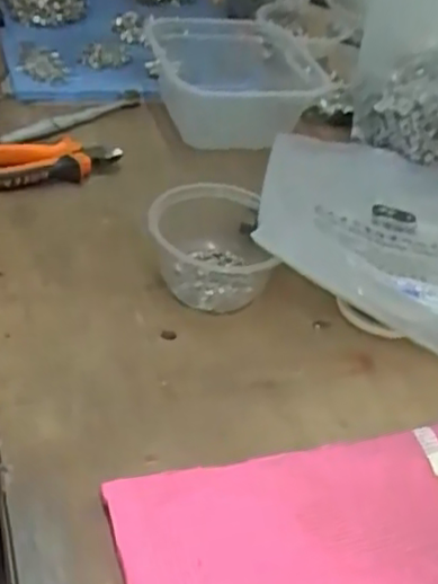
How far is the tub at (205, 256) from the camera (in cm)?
61.5
